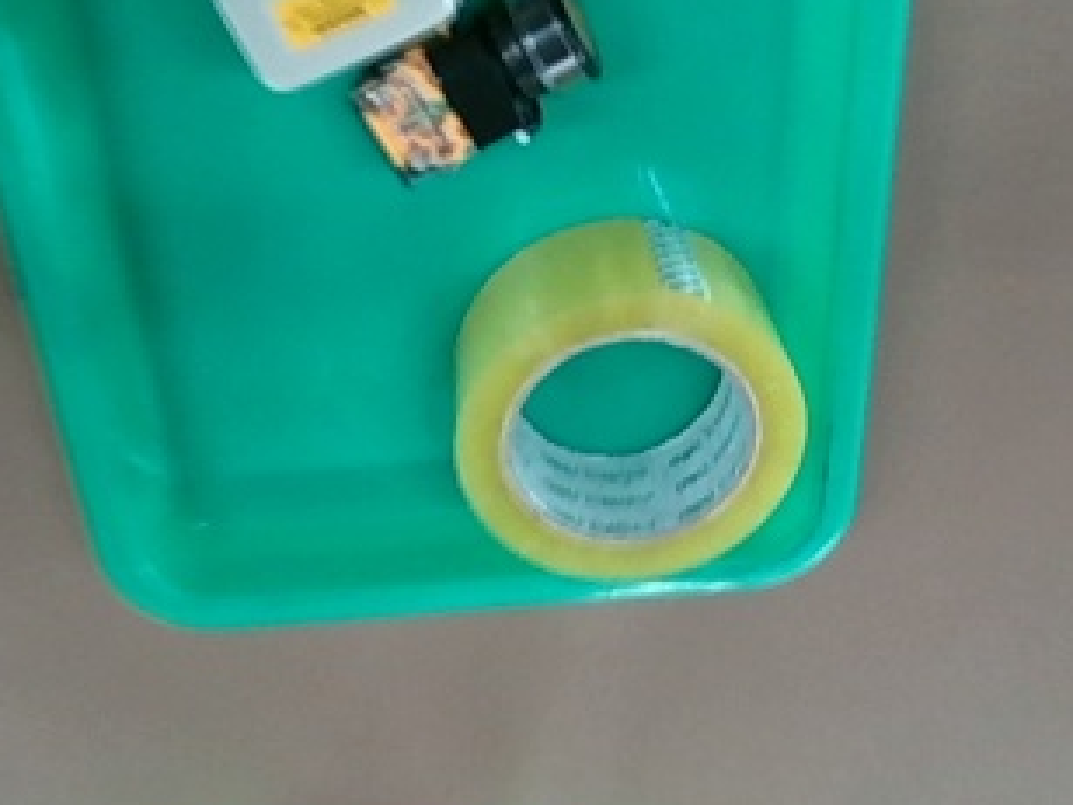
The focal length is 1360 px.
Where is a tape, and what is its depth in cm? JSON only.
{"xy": [656, 510], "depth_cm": 45.3}
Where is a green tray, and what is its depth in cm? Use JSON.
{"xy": [245, 301], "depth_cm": 44.4}
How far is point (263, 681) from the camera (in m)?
0.541
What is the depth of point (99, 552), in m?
0.464
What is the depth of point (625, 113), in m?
0.411
